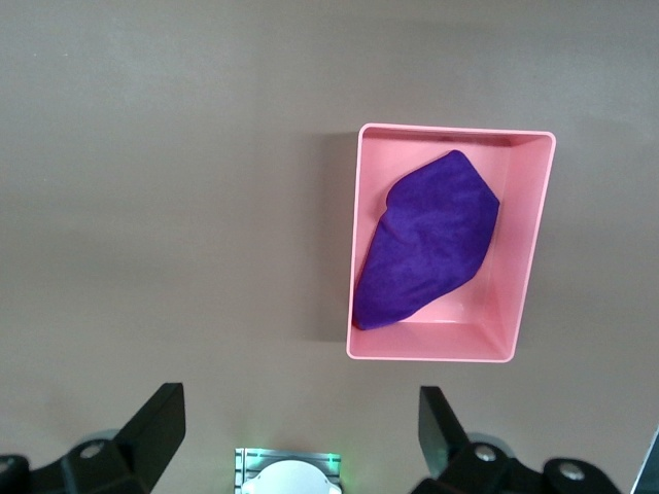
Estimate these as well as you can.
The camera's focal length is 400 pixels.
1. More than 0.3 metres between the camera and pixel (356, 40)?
Yep.
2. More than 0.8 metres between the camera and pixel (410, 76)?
Nope.
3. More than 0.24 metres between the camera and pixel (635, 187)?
Yep.
